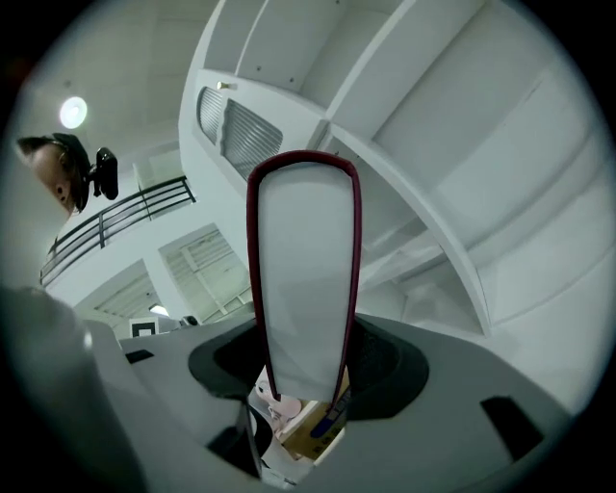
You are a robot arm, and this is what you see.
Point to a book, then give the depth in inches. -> (306, 280), 2.6 inches
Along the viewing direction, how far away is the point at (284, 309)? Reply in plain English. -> The distance from the camera to the point at (284, 309) is 2.6 inches.
